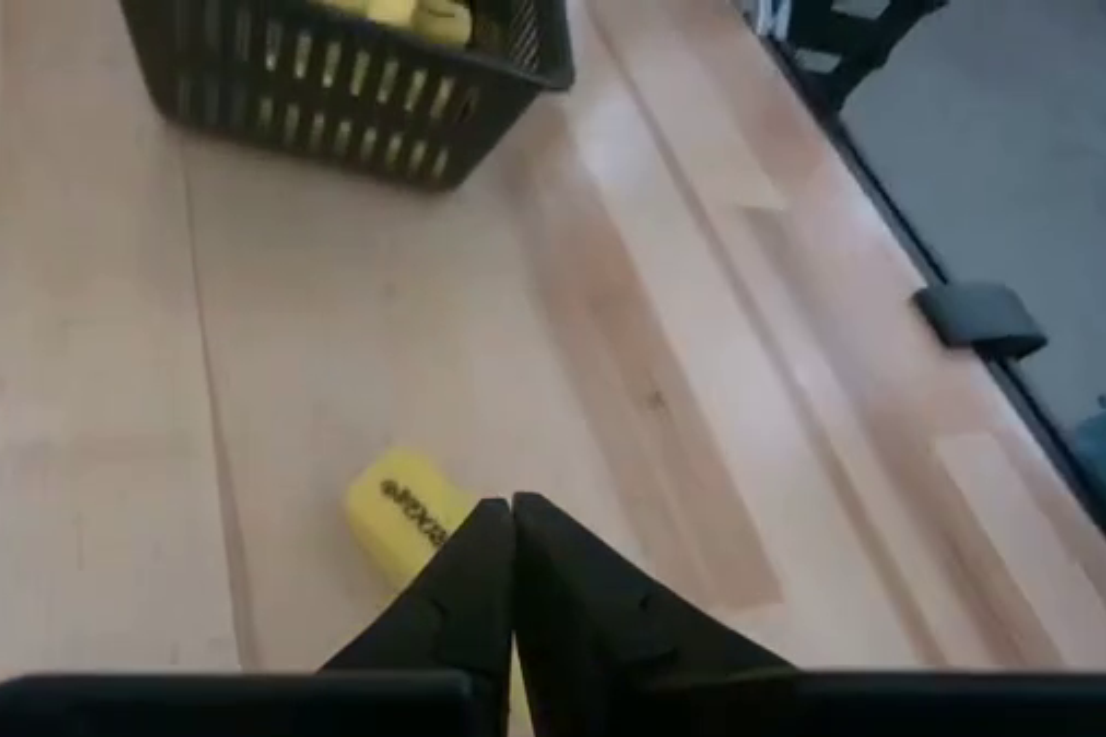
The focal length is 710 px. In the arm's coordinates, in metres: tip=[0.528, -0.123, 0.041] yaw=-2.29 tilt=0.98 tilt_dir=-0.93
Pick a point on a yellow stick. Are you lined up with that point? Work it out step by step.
Yellow stick: at (414, 515)
Where the gripper would land if it went straight down: (435, 615)
Gap right in the image ≈ -0.008 m
Gap up in the image ≈ 0.017 m
Image right, in the arm's axes = (cos(yaw), sin(yaw)) = (cos(-2.29), sin(-2.29)) = (-0.659, -0.752)
Image up, in the arm's axes = (-sin(yaw), cos(yaw)) = (0.752, -0.659)
Move = gap right × image right + gap up × image up = -0.008 × (-0.659, -0.752) + 0.017 × (0.752, -0.659) = (0.018, -0.005) m
New position = tip + move = (0.528, -0.123) + (0.018, -0.005) = (0.546, -0.128) m
Distance to move = √(0.018² + (-0.005)²) = 0.019 m
Lined up (within 0.02 m)? 0.019 < 0.02, so yes
